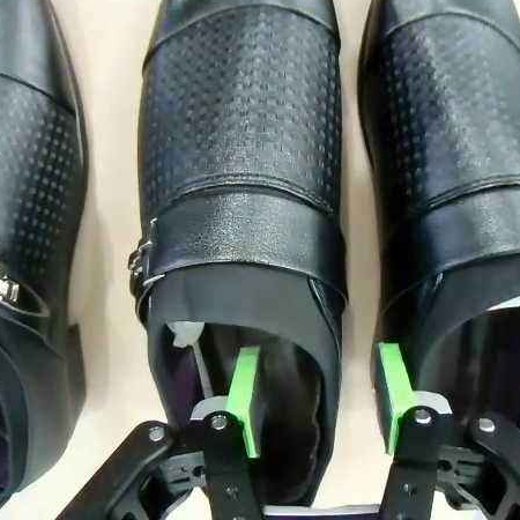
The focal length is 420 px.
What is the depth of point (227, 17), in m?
0.143
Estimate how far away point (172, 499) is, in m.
0.090
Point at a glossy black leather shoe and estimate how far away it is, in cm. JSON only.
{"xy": [237, 262], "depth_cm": 11.8}
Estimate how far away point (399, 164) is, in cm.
15.6
